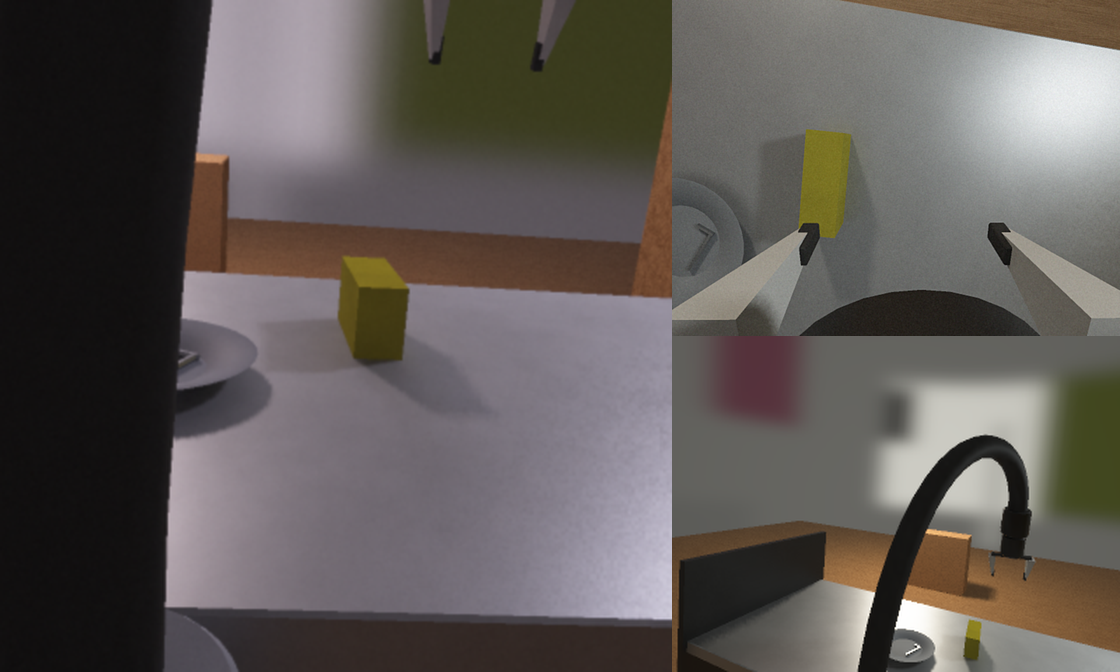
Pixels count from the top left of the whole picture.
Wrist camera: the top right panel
Straight-line distance, the block at (824, 180) to the hex key at (703, 246)? Write numbers in words.
Seventeen centimetres.

Straight-line distance, pixel (1073, 94) to the plate at (691, 239)? Write numbers in words.
Forty-seven centimetres.

Straight-line distance, pixel (738, 89) to pixel (1089, 223)? Write numbers in words.
Forty-three centimetres.

Straight-line distance, pixel (857, 25) to pixel (989, 11)? Write numbers in words.
Seventy-nine centimetres.

Straight-line distance, pixel (858, 131) to pixel (1100, 209)? Write numbers in words.
Thirty centimetres.

Between pixel (989, 11) and pixel (1100, 209), what's closest to the camera?
Pixel (1100, 209).

The hex key at (703, 246) further away than the block at (824, 180)? Yes or no?
Yes.

So how far away from us is the plate at (691, 239) in this picture? Write numbers in words.
Thirty-two centimetres.

